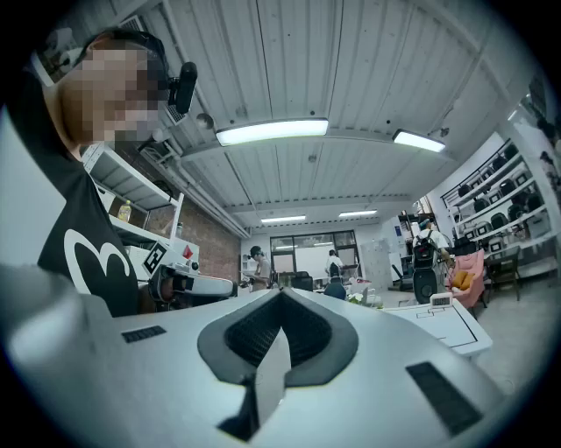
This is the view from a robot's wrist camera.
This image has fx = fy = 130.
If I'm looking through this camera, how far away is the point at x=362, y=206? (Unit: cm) That's 382.0 cm.
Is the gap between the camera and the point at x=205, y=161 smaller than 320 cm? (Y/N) Y
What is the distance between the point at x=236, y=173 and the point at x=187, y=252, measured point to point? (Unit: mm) Somewhere around 1668 mm.
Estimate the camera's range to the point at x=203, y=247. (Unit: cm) It's roughly 261.9 cm from the lens.
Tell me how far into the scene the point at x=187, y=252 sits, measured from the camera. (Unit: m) 1.348 m or so.
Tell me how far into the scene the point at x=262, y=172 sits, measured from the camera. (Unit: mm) Maybe 2416 mm.
